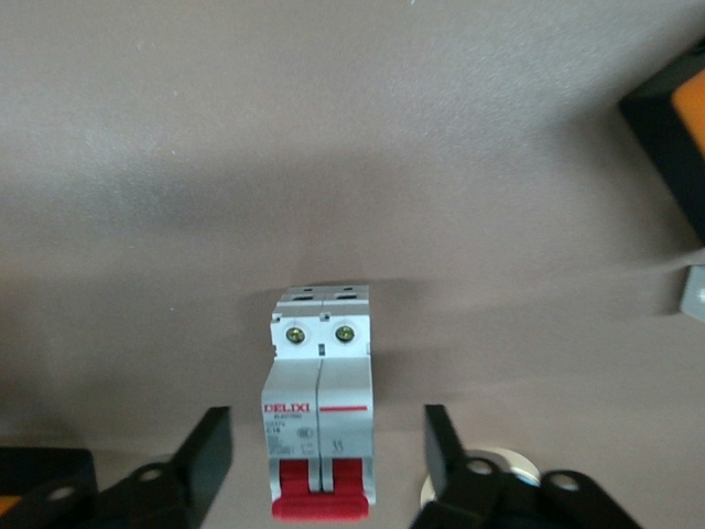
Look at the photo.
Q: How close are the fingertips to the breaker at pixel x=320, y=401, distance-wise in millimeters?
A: Looks like 35 mm.
